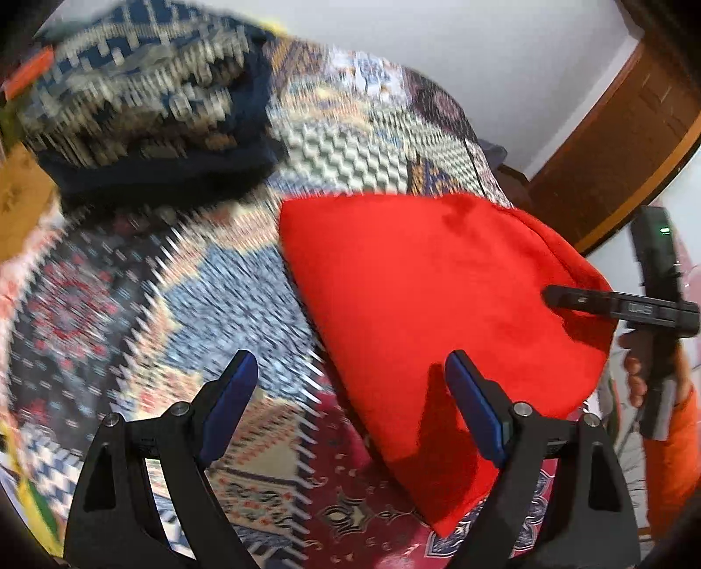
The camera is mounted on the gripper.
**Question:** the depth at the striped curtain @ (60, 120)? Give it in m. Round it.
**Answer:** Not in this picture

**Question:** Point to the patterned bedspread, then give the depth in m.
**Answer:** (197, 307), 0.17 meters

